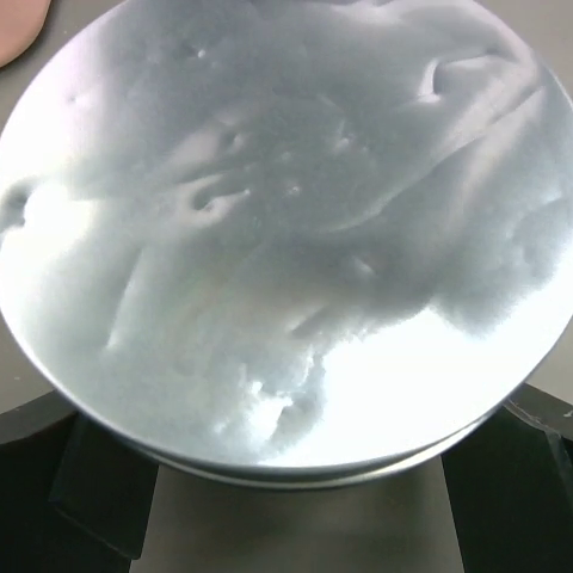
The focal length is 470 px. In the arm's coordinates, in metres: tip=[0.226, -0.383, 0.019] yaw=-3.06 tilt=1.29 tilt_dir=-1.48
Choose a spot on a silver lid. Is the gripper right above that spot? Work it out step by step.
Silver lid: at (289, 232)
Spot straight below the gripper: (300, 347)
Offset right in the picture ≈ 0.003 m
Offset up in the picture ≈ -0.010 m, ignoring height (the point only appears above the landing spot because of the viewpoint)
Picture right, in the arm's axes = (cos(yaw), sin(yaw)) = (cos(-3.06), sin(-3.06)) = (-0.997, -0.082)
Picture up, in the arm's axes = (-sin(yaw), cos(yaw)) = (0.082, -0.997)
Move = offset right · picture right + offset up · picture up = 0.003 · (-0.997, -0.082) + (-0.010) · (0.082, -0.997) = (-0.004, 0.010) m
Goal = tip + move = (0.226, -0.383) + (-0.004, 0.010) = (0.222, -0.373) m
Length of the move = √((-0.004)² + 0.010²) = 0.011 m
Lined up (within 0.02 m)? 0.011 < 0.02, so yes
